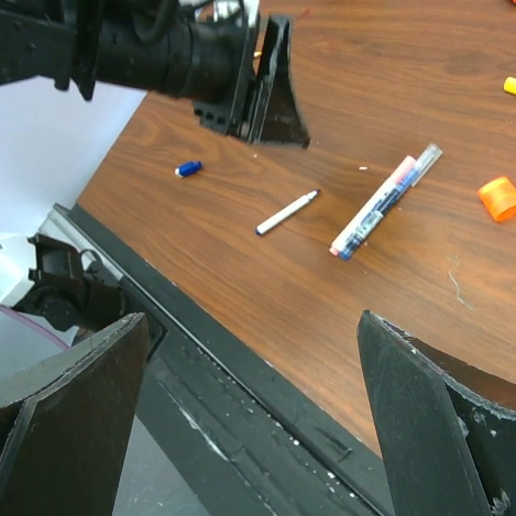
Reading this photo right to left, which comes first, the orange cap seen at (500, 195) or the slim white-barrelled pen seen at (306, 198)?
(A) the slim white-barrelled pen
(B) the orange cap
(B)
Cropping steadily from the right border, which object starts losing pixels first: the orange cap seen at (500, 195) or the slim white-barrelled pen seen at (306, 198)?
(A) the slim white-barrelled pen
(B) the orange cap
(B)
